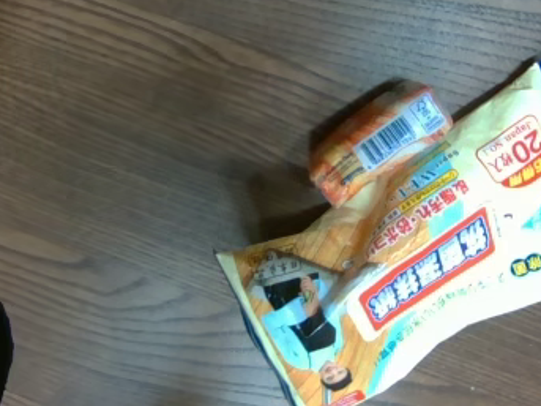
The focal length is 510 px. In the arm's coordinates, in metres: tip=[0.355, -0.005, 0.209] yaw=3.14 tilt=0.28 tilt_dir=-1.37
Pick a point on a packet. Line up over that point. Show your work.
Packet: pixel (459, 240)
Going straight down, the gripper lands at: (290, 139)
Offset right in the picture ~ 0.093 m
Offset up in the picture ~ -0.048 m
Picture right, in the arm's axes = (cos(yaw), sin(yaw)) = (cos(3.14), sin(3.14)) = (-1.000, 0.002)
Picture up, in the arm's axes = (-sin(yaw), cos(yaw)) = (-0.002, -1.000)
Move = offset right * picture right + offset up * picture up = 0.093 * (-1.000, 0.002) + (-0.048) * (-0.002, -1.000) = (-0.093, 0.048) m
Goal = tip + move = (0.355, -0.005) + (-0.093, 0.048) = (0.262, 0.043) m
Distance to move = sqrt((-0.093)**2 + 0.048**2) = 0.105 m
Lined up to begin with (within 0.02 m)? 0.105 >= 0.02, so no
